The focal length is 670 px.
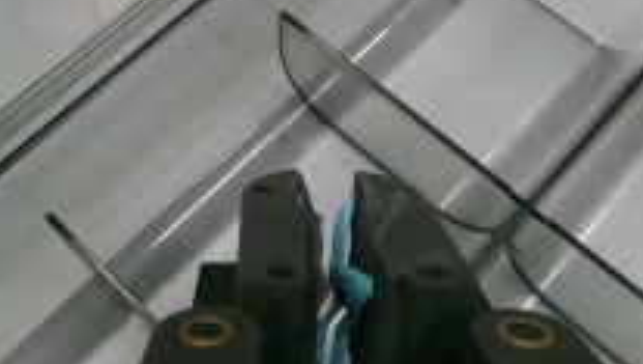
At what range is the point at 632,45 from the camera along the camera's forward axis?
0.161 m

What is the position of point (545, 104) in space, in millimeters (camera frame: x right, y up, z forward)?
(51, 17, 158)

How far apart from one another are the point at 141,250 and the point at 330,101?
0.053m

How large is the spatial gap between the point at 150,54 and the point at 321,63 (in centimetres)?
4.6

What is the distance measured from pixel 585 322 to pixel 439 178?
41 millimetres

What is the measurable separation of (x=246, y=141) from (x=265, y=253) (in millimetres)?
64

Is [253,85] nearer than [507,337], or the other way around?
[507,337]

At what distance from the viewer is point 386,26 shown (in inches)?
6.46

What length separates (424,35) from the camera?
16.4 centimetres

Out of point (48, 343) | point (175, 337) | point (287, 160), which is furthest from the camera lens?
point (287, 160)

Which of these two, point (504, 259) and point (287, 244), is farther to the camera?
point (504, 259)

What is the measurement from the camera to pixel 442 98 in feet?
0.515

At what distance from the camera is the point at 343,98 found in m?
0.151

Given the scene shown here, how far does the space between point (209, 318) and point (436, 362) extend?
0.092 ft

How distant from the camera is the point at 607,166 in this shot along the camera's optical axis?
6.02 inches

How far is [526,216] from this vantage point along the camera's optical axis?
0.412 feet

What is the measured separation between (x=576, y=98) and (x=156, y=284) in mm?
103

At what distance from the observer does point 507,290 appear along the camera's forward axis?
13.7 cm

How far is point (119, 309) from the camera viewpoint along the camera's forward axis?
5.15 inches

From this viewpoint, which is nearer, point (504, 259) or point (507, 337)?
point (507, 337)

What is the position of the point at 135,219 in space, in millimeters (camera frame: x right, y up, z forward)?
(-39, -8, 139)

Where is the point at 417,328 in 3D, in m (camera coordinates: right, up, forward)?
(0.011, -0.018, 0.081)

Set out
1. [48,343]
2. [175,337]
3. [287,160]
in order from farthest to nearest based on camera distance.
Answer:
[287,160] > [48,343] > [175,337]
